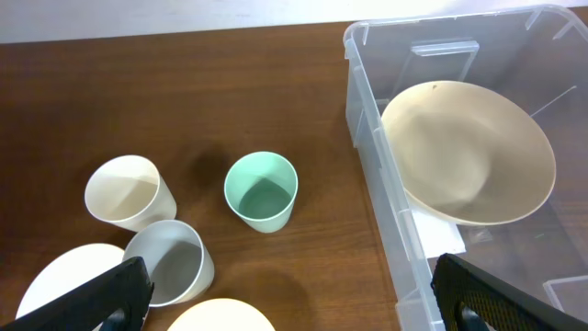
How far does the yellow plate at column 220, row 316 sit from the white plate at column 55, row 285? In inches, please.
About 7.2in

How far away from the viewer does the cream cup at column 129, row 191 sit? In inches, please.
About 14.2in

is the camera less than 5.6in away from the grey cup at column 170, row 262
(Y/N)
N

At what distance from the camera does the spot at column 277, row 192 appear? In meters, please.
About 0.385m

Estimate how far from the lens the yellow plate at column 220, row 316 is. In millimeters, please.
About 306mm

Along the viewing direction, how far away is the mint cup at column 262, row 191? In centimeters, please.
About 38.4cm

